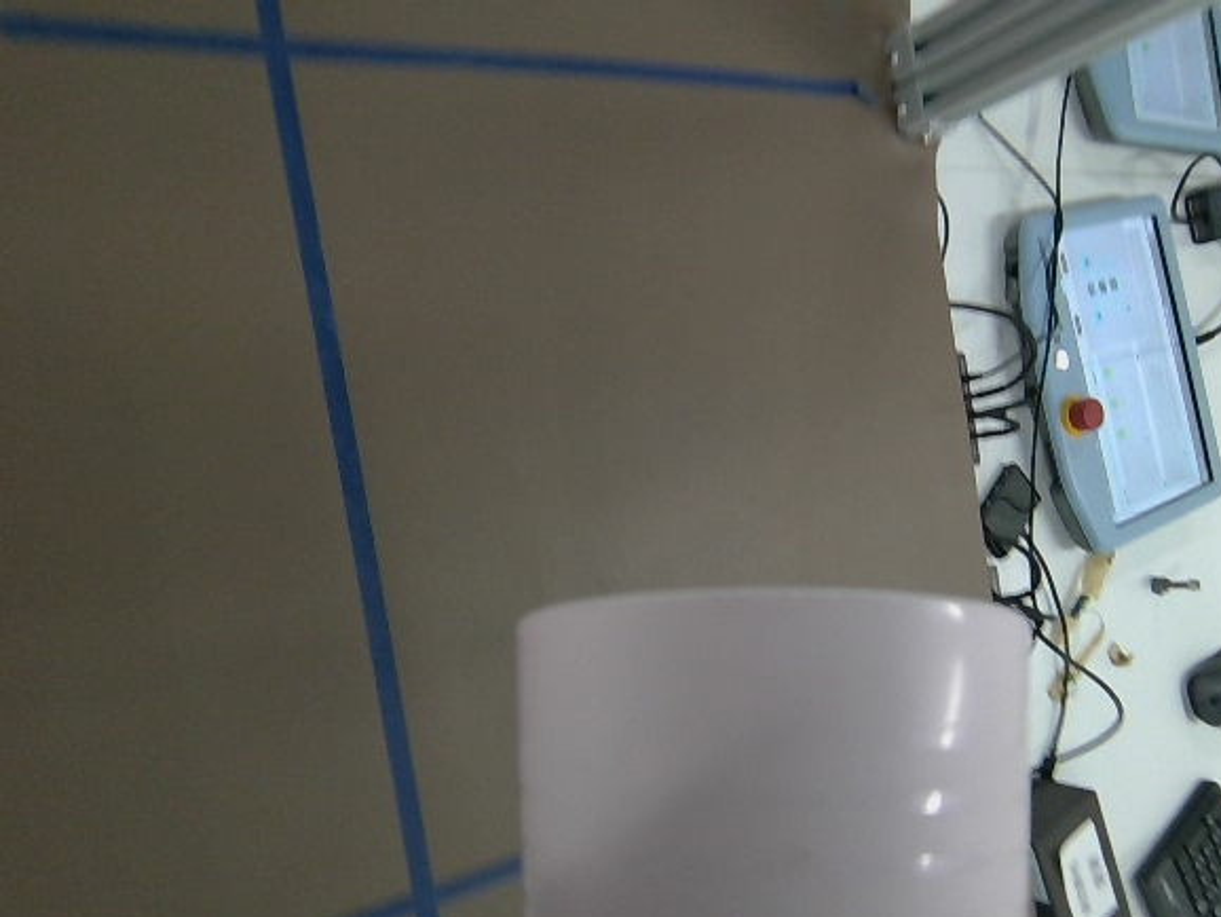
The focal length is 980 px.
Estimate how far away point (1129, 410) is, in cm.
82.5
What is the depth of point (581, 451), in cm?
49.3
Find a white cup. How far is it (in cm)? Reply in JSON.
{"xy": [776, 776], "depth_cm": 10.7}
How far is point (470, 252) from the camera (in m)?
0.454
